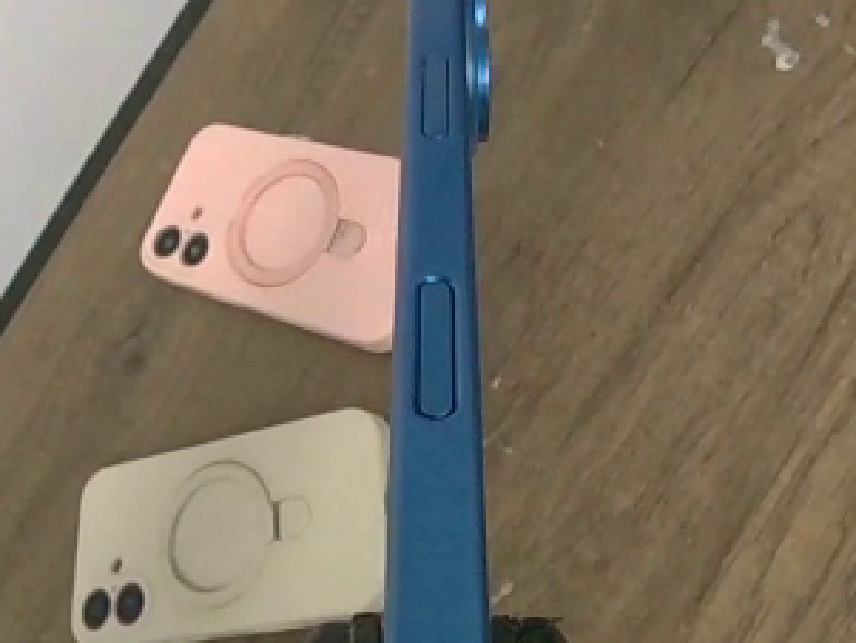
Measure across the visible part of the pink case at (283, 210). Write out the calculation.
Real size: about 7.7 cm
Endpoints: (263, 313), (298, 140)
Size in pixels = sqrt((298 - 263)^2 + (313 - 140)^2) = 177 px
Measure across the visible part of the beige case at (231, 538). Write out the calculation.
Real size: about 7.6 cm
Endpoints: (217, 442), (245, 634)
Size in pixels = sqrt((245 - 217)^2 + (634 - 442)^2) = 194 px
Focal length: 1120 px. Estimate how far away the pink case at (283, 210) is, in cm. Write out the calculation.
Depth = focal length * real size / size in pixels = 1120 * 7.7 / 177 = 48.7 cm
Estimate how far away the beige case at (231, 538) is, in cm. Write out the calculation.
Depth = focal length * real size / size in pixels = 1120 * 7.6 / 194 = 43.9 cm
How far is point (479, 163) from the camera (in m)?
0.439
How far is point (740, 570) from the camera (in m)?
0.337
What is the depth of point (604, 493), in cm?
36.8
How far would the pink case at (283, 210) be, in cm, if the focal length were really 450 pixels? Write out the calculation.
Depth = focal length * real size / size in pixels = 450 * 7.7 / 177 = 19.6 cm
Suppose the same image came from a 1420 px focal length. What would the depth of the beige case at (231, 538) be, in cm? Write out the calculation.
Depth = focal length * real size / size in pixels = 1420 * 7.6 / 194 = 55.6 cm
